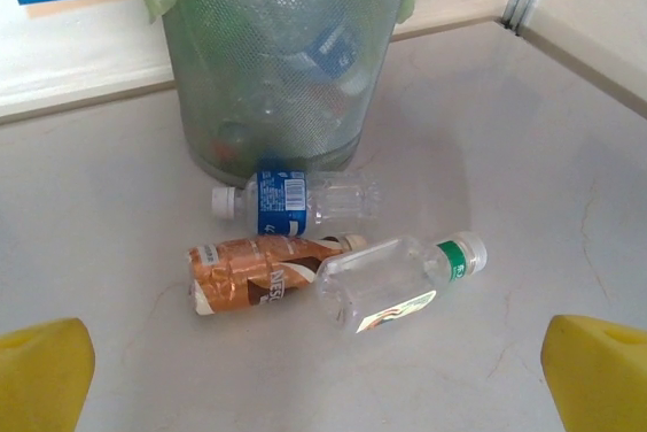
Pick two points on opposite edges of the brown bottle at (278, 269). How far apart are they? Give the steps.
True size ≈ 5.2 cm
Endpoints: (273, 236), (283, 297)
Size in the image = √((283 − 273)² + (297 − 236)²) = 62 px
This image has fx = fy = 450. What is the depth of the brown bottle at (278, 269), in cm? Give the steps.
Distance = focal length × true size ÷ size in the image = 450 × 5.2 ÷ 62 = 37.7 cm
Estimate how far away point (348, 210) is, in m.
0.431
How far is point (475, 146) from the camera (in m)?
0.579
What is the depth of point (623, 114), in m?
0.659
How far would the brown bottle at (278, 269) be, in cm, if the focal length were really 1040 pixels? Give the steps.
Distance = focal length × true size ÷ size in the image = 1040 × 5.2 ÷ 62 = 87.2 cm
